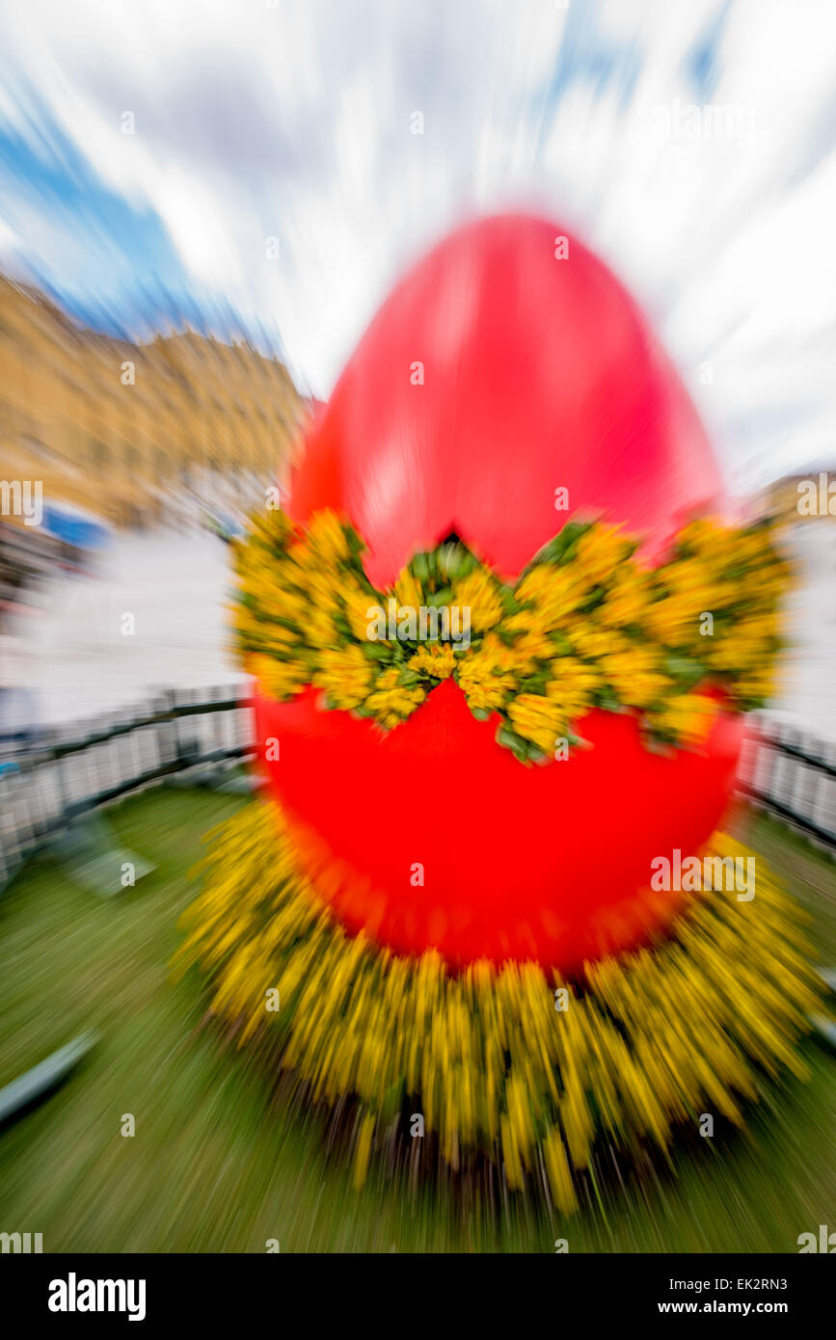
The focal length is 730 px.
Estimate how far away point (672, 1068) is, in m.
2.26
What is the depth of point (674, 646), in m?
2.19
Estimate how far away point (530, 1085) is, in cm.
217.0
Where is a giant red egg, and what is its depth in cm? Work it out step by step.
Pixel: (492, 473)
Edge pixels: (487, 955), (513, 216)
Size in pixels = √((513 - 487)² + (955 - 216)²) = 739 px
Physical size ≈ 240.0 cm
Depth = focal length × physical size / size in pixels = 730 × 240.0 / 739 = 237.1 cm
